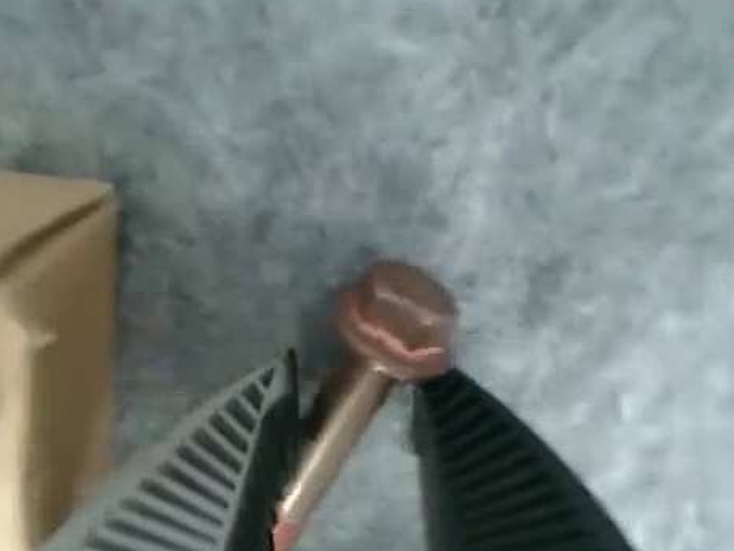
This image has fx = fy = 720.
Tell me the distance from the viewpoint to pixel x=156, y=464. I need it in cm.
9.8 cm
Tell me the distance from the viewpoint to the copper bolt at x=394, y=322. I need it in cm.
11.8 cm
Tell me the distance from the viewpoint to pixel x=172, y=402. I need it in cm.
14.8 cm
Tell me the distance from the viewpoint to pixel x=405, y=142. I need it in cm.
12.3 cm
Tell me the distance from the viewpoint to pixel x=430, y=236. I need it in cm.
13.0 cm
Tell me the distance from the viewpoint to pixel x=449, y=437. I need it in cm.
10.3 cm
